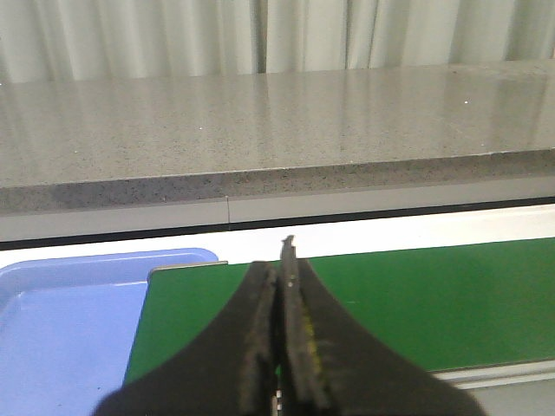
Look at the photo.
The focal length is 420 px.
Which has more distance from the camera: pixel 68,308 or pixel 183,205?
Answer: Pixel 183,205, by depth.
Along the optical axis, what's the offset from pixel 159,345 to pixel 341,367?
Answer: Just about -27.9 centimetres.
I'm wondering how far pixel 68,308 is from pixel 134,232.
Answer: About 15.5 centimetres apart.
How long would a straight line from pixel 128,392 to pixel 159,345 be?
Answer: I get 31.0 centimetres.
